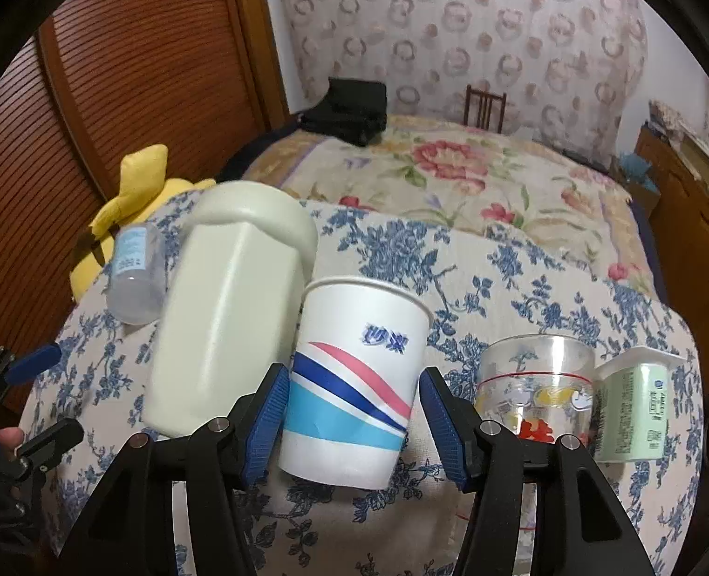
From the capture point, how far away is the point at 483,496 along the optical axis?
4.8 cm

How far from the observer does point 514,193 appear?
69.6cm

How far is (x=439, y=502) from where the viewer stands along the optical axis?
113 mm

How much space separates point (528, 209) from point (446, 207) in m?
0.240

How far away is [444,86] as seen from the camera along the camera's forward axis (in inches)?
54.11

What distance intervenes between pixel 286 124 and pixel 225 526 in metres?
1.239

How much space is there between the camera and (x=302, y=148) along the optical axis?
0.850 m

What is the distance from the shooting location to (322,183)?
2.433ft

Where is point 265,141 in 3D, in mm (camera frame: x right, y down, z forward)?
(-315, -526, 895)

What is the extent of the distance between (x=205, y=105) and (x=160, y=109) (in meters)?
0.188

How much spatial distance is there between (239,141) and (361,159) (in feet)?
1.654

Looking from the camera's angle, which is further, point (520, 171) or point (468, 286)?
point (520, 171)

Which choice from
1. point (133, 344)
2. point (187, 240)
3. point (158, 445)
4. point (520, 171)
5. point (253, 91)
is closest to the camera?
point (158, 445)

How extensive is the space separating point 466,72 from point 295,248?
5.911 ft

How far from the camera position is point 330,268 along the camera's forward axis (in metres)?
0.216

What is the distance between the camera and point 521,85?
3.780ft

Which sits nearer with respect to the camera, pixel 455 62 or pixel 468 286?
pixel 468 286

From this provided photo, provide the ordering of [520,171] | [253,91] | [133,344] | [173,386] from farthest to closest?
[253,91]
[520,171]
[133,344]
[173,386]

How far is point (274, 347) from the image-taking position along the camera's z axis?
0.128m

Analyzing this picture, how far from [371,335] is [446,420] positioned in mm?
45

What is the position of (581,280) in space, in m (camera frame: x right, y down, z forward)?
(0.194, -0.008, 0.189)

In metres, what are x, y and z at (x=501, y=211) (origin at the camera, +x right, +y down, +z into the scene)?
(0.376, -0.198, 0.649)

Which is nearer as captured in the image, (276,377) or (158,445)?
(158,445)
